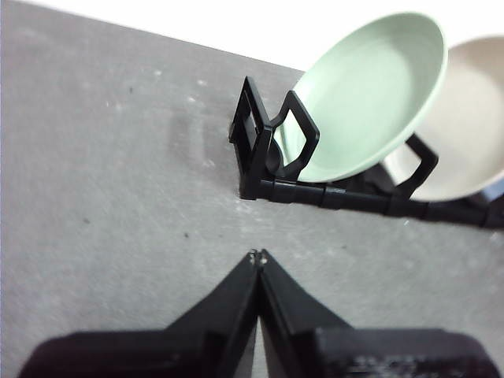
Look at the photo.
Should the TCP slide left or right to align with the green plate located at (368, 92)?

Looks like right.

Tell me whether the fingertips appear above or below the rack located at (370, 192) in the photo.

In the photo, the fingertips are below the rack located at (370, 192).

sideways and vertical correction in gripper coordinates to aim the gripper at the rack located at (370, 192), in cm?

Shift 12.4cm right and 6.9cm down.

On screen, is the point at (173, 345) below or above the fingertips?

In the picture, the point at (173, 345) is below the fingertips.

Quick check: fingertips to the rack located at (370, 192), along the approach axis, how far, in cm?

I'd say 25.2cm.

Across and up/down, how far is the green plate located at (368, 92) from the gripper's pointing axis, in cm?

Move 11.7cm right and 3.5cm up.

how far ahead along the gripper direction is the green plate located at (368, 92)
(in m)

That'd be 0.278m.

